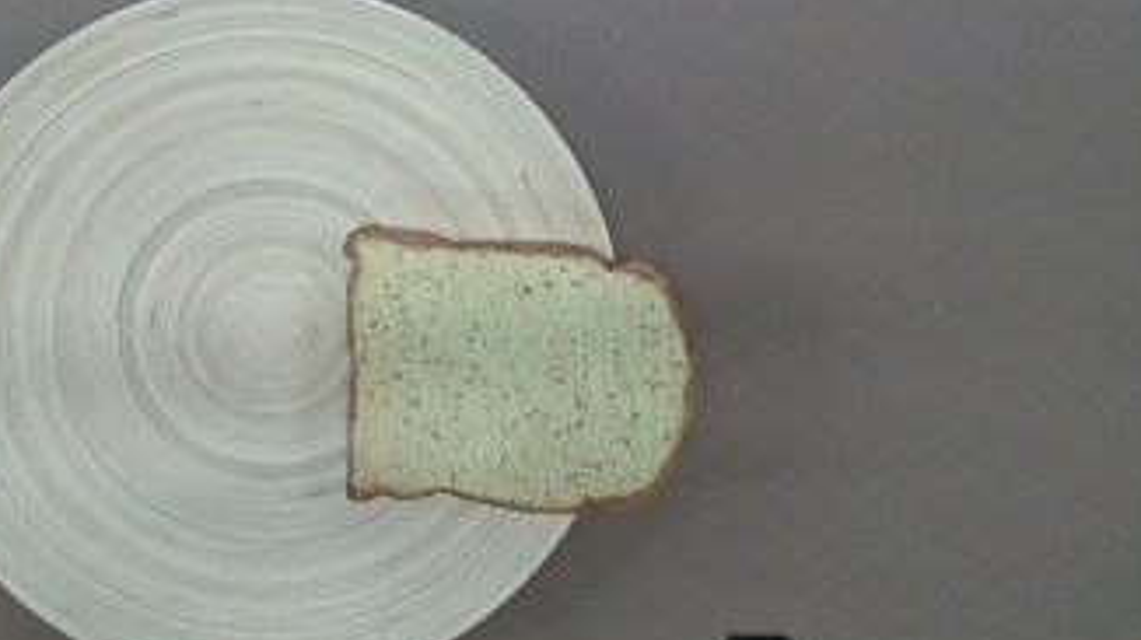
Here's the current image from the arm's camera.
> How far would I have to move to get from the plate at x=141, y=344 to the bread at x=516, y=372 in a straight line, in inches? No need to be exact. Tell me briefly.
Best guess: 6 inches.
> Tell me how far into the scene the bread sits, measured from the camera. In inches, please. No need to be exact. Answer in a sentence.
Its depth is about 22 inches.
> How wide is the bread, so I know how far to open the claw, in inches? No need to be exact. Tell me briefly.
Approximately 6 inches.
